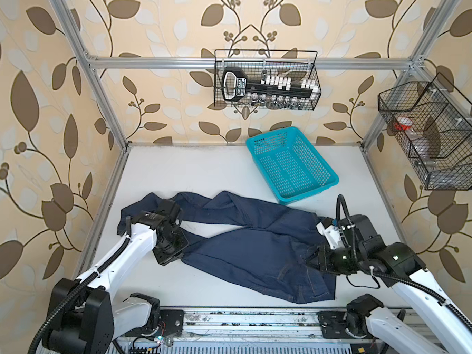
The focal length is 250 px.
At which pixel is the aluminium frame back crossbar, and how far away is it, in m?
(93, 64), 0.931 m
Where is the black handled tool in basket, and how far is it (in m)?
(234, 80), 0.842 m
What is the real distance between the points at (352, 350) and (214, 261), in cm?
46.4
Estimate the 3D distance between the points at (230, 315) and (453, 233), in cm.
73.7
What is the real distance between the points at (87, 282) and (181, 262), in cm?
41.6
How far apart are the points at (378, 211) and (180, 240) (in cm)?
78.5
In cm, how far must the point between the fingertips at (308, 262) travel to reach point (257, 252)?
18.0
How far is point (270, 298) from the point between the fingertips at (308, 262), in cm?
18.0
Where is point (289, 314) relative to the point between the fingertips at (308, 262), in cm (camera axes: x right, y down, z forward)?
-4.5, 17.3, 4.2
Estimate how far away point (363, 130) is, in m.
1.199
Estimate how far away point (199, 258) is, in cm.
84.4
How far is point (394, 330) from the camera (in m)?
0.579
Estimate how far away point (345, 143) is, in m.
1.255
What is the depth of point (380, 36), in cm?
87.8
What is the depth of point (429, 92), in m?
0.838
